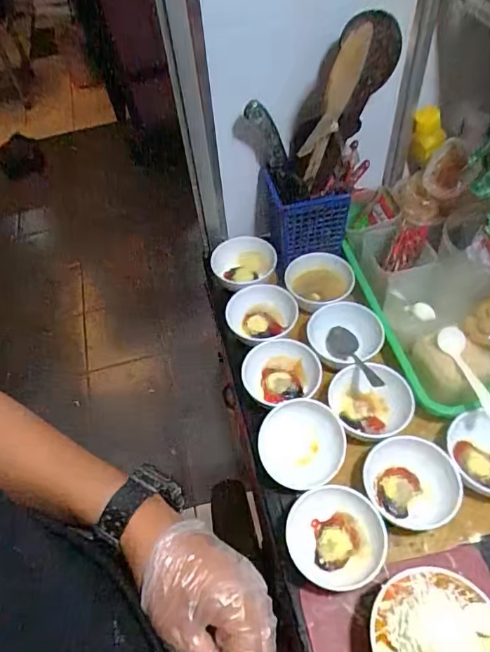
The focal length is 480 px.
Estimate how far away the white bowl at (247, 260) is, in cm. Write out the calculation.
Opposite edges: (210, 263), (277, 263)
Physical span ≈ 9.8 cm
Apparent span = 277 − 210 = 67 px
Depth = focal length × physical span ÷ apparent span = 480 × 9.8 ÷ 67 = 70.2 cm
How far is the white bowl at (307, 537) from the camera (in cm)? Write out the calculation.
Opposite edges: (336, 484), (336, 592)
Physical span ≈ 10.7 cm
Apparent span = 592 − 484 = 108 px
Depth = focal length × physical span ÷ apparent span = 480 × 10.7 ÷ 108 = 47.6 cm
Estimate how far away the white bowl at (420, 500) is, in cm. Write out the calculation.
Opposite edges: (362, 483), (462, 483)
Physical span ≈ 10.5 cm
Apparent span = 462 − 362 = 100 px
Depth = focal length × physical span ÷ apparent span = 480 × 10.5 ÷ 100 = 50.4 cm
